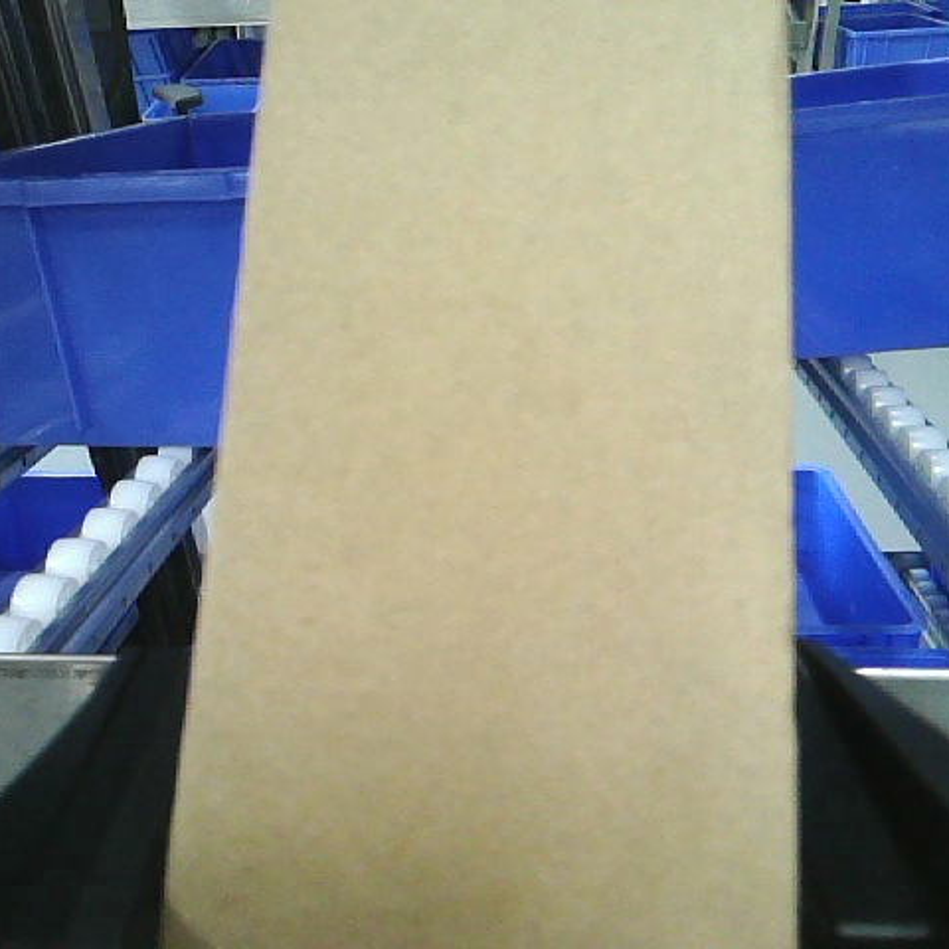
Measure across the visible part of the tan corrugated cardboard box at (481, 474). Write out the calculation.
Actual span ≈ 4.6 cm
Edge pixels: (220, 474), (785, 474)
Span in the image = 785 - 220 = 565 px
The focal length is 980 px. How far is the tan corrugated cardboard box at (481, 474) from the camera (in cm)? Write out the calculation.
Distance = focal length × actual span / span in the image = 980 × 4.6 / 565 = 8.0 cm
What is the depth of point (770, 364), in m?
0.079
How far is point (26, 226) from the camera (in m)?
0.572
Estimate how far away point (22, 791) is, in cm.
8.2
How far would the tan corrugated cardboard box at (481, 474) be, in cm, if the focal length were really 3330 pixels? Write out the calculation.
Distance = focal length × actual span / span in the image = 3330 × 4.6 / 565 = 27.1 cm
